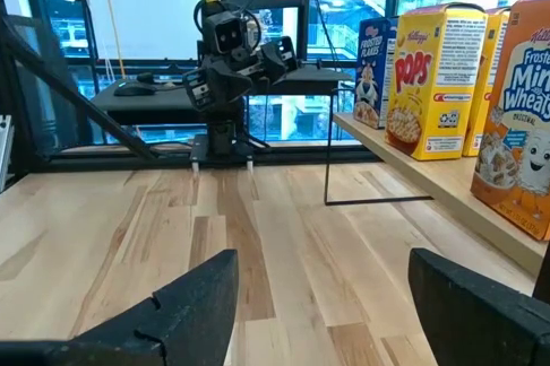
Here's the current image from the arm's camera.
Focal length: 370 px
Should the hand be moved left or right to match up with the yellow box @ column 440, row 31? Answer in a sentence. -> For alignment with the yellow box @ column 440, row 31, the direction of travel is right.
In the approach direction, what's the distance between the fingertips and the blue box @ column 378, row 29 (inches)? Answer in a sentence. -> The along-axis distance from the fingertips to the blue box @ column 378, row 29 works out to 14.8 inches.
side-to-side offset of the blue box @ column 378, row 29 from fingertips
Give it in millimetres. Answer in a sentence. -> The lateral offset of the blue box @ column 378, row 29 from the gripper fingertips is 89 millimetres to the right.
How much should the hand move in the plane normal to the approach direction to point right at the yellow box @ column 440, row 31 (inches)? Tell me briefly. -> Go 4.1 inches to the right and 3.1 inches up.
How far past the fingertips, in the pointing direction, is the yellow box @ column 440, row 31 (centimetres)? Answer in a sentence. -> To be level with the yellow box @ column 440, row 31, the gripper must still advance 21.5 centimetres.
